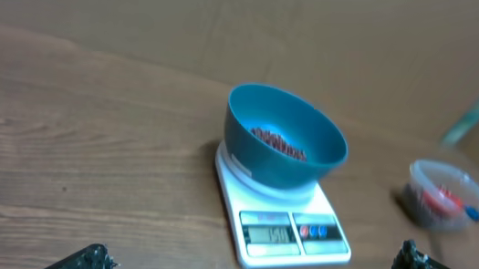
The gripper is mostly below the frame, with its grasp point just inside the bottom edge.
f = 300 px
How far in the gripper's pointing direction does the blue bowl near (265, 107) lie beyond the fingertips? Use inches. about 14.2 inches
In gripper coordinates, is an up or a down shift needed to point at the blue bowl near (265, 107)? down
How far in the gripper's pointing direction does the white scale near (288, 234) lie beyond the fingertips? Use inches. about 8.0 inches
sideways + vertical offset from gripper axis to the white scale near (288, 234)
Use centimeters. right 3.8 centimeters and down 16.2 centimeters
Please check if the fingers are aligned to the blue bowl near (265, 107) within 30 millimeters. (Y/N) N
